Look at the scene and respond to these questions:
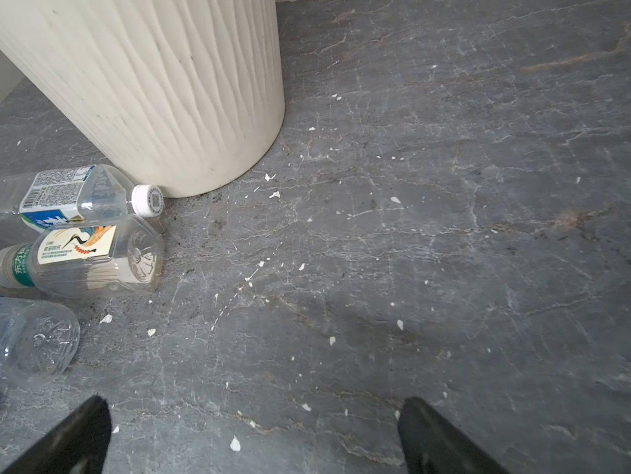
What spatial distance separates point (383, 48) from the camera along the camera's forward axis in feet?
1.288

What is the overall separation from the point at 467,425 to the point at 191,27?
0.296m

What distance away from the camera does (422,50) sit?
1.252ft

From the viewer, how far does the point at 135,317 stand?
247 mm

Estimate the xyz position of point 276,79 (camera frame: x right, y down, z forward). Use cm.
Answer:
(-4.1, -14.8, 29.7)

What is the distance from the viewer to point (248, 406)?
0.694ft

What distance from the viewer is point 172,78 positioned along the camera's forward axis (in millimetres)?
199

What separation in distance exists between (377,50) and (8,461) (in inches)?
21.21

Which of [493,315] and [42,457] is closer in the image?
[42,457]

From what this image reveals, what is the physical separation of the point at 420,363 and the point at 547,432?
0.069 metres

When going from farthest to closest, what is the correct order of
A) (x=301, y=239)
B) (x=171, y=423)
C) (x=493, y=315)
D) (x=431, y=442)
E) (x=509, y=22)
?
1. (x=509, y=22)
2. (x=301, y=239)
3. (x=493, y=315)
4. (x=171, y=423)
5. (x=431, y=442)

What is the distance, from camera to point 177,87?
20.6cm

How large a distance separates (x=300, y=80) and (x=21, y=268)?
1.189 ft

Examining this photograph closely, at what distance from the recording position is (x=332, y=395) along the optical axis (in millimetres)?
214

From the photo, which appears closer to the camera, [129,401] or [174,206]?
[129,401]

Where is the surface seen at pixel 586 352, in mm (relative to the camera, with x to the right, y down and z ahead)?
(163, 67, 224)

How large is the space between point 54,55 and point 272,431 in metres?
0.277

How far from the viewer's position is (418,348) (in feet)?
0.745

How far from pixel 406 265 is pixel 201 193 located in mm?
211

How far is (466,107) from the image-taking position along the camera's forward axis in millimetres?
332

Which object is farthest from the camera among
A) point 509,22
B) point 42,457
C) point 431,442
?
point 509,22

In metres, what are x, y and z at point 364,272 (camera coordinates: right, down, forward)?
(0.037, 0.027, 0.256)
